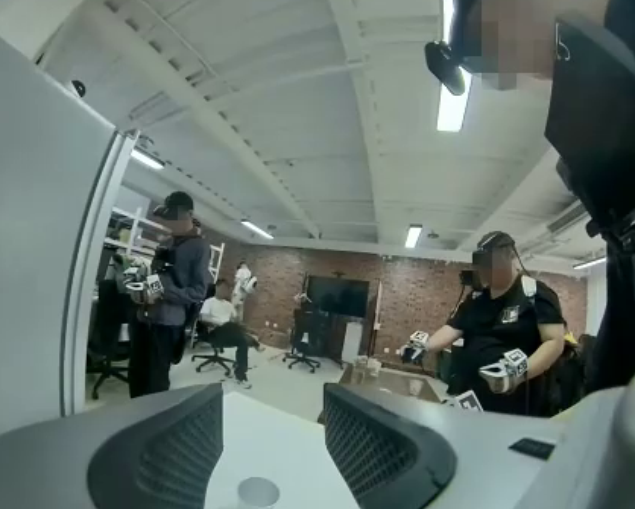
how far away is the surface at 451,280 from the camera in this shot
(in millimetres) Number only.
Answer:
4808
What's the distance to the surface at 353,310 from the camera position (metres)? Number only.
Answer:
4.575
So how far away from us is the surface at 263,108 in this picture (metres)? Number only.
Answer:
2.114
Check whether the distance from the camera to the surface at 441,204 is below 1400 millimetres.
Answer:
no
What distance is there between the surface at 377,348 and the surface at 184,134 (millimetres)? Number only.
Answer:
5236
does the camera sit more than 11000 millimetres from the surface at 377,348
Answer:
no
